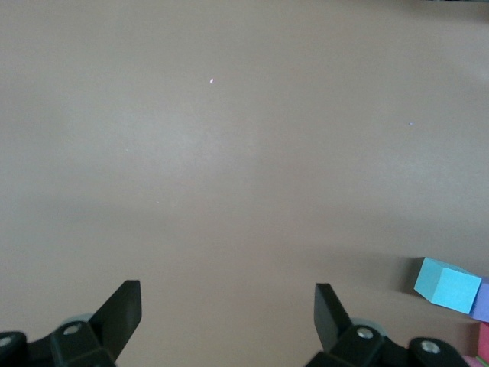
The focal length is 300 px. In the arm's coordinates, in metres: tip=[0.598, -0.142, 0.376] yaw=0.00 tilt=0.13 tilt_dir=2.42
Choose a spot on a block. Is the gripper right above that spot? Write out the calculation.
Block: at (444, 283)
Where the gripper would land: (261, 219)
Error right in the image ≈ 0.283 m
Error up in the image ≈ -0.094 m
Image right, in the arm's axes = (cos(yaw), sin(yaw)) = (cos(0.00), sin(0.00)) = (1.000, 0.000)
Image up, in the arm's axes = (-sin(yaw), cos(yaw)) = (0.000, 1.000)
Move = error right × image right + error up × image up = 0.283 × (1.000, 0.000) + (-0.094) × (0.000, 1.000) = (0.283, -0.094) m
Target = tip + move = (0.598, -0.142) + (0.283, -0.094) = (0.881, -0.236) m
Length of the move = √(0.283² + (-0.094)²) = 0.298 m
Lined up (within 0.02 m)? 0.298 ≥ 0.02, so no
